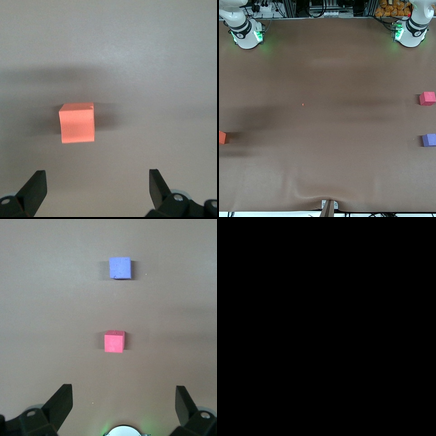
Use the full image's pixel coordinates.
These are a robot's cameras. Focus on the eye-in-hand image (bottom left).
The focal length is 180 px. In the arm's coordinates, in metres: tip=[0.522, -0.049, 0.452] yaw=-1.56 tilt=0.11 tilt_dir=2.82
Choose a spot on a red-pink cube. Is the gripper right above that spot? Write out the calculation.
Red-pink cube: at (114, 341)
Spot straight below the gripper: (137, 321)
Error right in the picture: about -0.073 m
Error up in the picture: about -0.056 m
Picture right, in the arm's axes = (cos(yaw), sin(yaw)) = (cos(-1.56), sin(-1.56)) = (0.011, -1.000)
Picture up, in the arm's axes = (-sin(yaw), cos(yaw)) = (1.000, 0.011)
Move = error right * picture right + error up * picture up = -0.073 * (0.011, -1.000) + (-0.056) * (1.000, 0.011) = (-0.057, 0.072) m
Target = tip + move = (0.522, -0.049) + (-0.057, 0.072) = (0.465, 0.023) m
Distance to move = sqrt((-0.057)^2 + 0.072^2) = 0.092 m
Lined up (within 0.02 m)? 0.092 >= 0.02, so no
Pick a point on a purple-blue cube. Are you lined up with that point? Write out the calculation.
Purple-blue cube: at (120, 267)
Spot straight below the gripper: (137, 321)
Error right in the picture: about -0.044 m
Error up in the picture: about 0.172 m
Picture right, in the arm's axes = (cos(yaw), sin(yaw)) = (cos(-1.56), sin(-1.56)) = (0.011, -1.000)
Picture up, in the arm's axes = (-sin(yaw), cos(yaw)) = (1.000, 0.011)
Move = error right * picture right + error up * picture up = -0.044 * (0.011, -1.000) + 0.172 * (1.000, 0.011) = (0.172, 0.046) m
Target = tip + move = (0.522, -0.049) + (0.172, 0.046) = (0.694, -0.003) m
Distance to move = sqrt(0.172^2 + 0.046^2) = 0.178 m
Lined up (within 0.02 m)? 0.178 >= 0.02, so no
